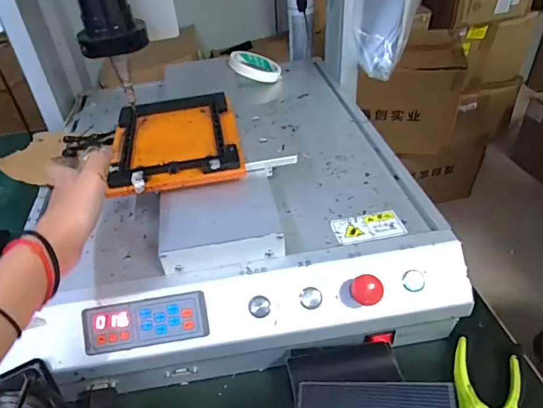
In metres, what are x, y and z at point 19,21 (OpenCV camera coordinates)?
(-0.356, -0.256, 0.612)

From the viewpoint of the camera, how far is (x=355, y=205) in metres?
0.49

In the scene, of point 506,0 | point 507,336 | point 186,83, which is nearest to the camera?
point 507,336

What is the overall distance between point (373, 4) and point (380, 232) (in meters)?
0.38

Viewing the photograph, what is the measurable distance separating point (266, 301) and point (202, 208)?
11.8cm

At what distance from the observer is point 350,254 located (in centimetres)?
42.6

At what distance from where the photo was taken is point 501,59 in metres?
1.97

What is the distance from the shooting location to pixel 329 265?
0.42 meters

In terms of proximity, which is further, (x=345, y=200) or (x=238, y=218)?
(x=345, y=200)

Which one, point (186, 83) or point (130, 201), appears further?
point (186, 83)

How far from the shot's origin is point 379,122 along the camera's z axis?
1.61 meters

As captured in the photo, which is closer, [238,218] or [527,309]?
[238,218]

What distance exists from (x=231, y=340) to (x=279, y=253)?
96 millimetres

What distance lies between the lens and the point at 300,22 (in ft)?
2.76

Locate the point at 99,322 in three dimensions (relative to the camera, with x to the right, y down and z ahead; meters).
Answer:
(-0.162, 0.111, 0.389)

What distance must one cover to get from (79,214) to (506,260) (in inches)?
66.33

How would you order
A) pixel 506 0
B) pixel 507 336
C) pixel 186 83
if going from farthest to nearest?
pixel 506 0
pixel 186 83
pixel 507 336

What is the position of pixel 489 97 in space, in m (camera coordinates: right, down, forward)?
(0.967, -0.466, 2.061)

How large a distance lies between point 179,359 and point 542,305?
146.1cm

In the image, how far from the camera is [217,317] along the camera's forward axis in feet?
1.32

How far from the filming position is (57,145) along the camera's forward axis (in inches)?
25.40

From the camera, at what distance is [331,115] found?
0.66m

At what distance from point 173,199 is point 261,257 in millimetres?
115
